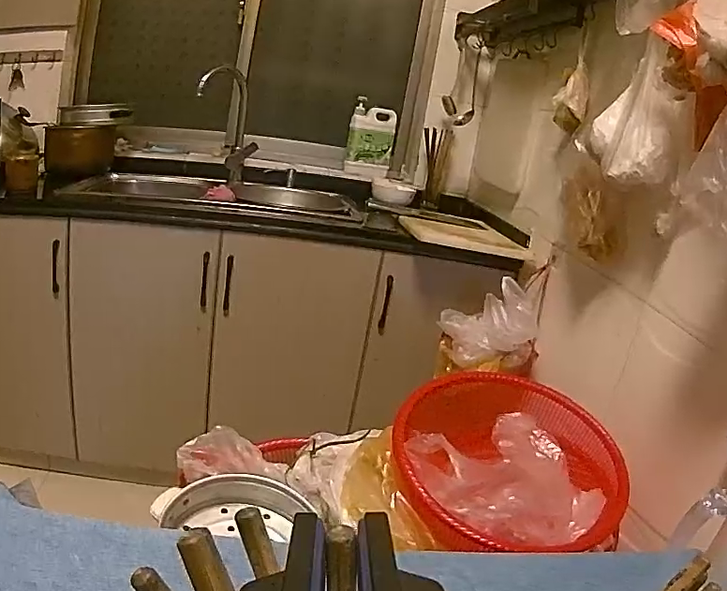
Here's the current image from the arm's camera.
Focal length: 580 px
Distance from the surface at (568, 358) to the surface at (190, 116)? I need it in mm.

1399

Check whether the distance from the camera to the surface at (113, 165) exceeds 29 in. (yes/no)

Yes

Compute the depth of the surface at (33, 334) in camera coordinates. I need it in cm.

129.8

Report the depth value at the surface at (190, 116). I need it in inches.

70.6

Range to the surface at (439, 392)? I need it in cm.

81.8

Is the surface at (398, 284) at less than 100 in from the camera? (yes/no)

Yes

